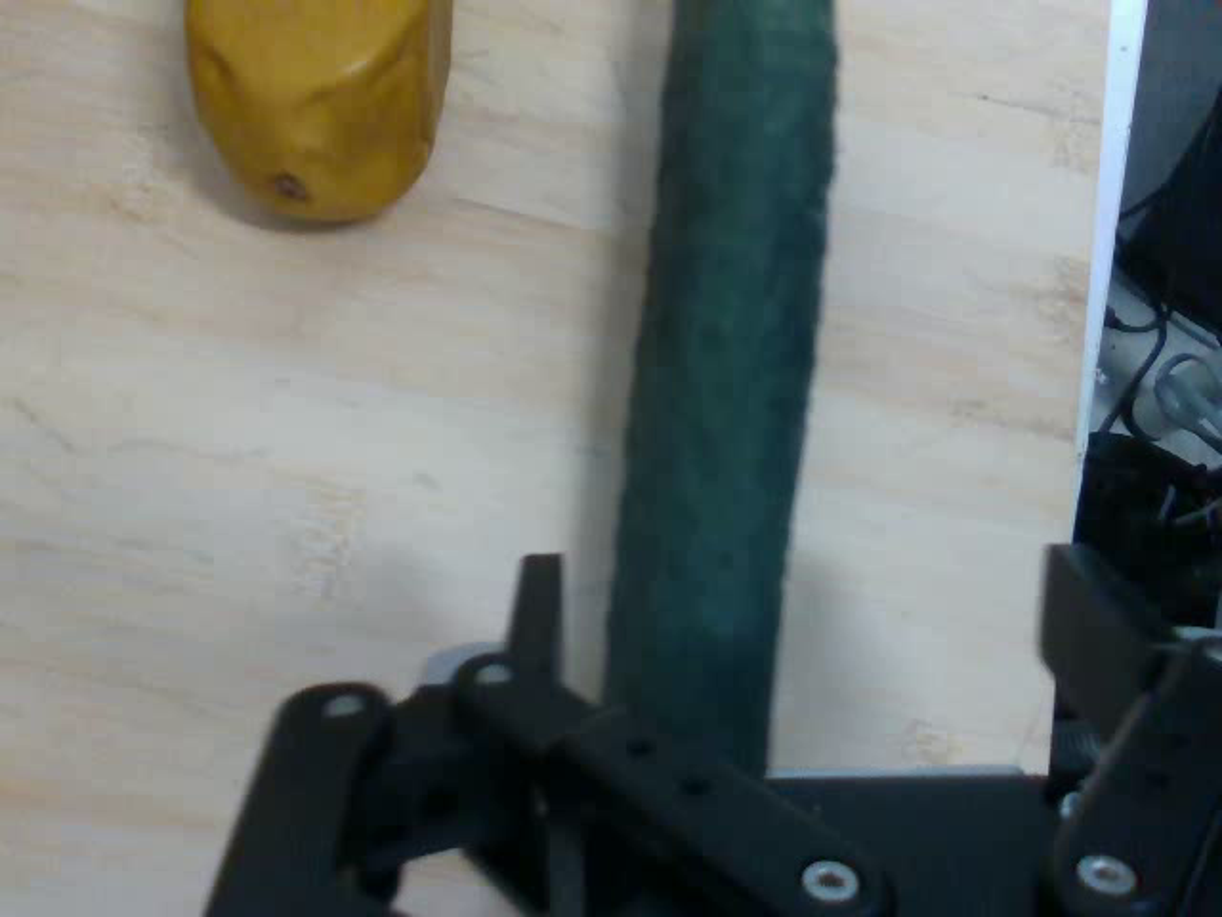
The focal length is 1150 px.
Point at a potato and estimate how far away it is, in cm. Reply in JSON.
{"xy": [319, 94], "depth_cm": 21.7}
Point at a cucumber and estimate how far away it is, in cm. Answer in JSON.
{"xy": [736, 383], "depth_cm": 22.8}
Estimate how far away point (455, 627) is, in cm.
24.2
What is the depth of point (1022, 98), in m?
0.302
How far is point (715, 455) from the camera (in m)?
0.225
